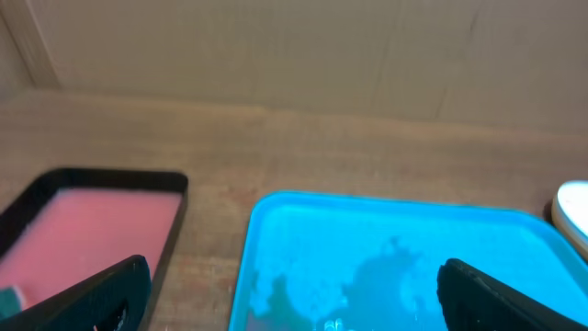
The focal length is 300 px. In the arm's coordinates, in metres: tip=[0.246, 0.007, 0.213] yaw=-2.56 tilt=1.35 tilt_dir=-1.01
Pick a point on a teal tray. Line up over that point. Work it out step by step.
Teal tray: at (345, 254)
Going straight down, the gripper lands: below the image
Offset right in the image: about 0.082 m
Offset up in the image: about 0.160 m
Image right, in the arm's axes = (cos(yaw), sin(yaw)) = (cos(-2.56), sin(-2.56)) = (-0.836, -0.549)
Image up, in the arm's axes = (-sin(yaw), cos(yaw)) = (0.549, -0.836)
Move = offset right * image right + offset up * image up = 0.082 * (-0.836, -0.549) + 0.160 * (0.549, -0.836) = (0.019, -0.179) m
Goal = tip + move = (0.246, 0.007) + (0.019, -0.179) = (0.265, -0.172) m
Length of the move = sqrt(0.019^2 + (-0.179)^2) = 0.180 m
Lined up to begin with (within 0.02 m)? 0.180 >= 0.02, so no
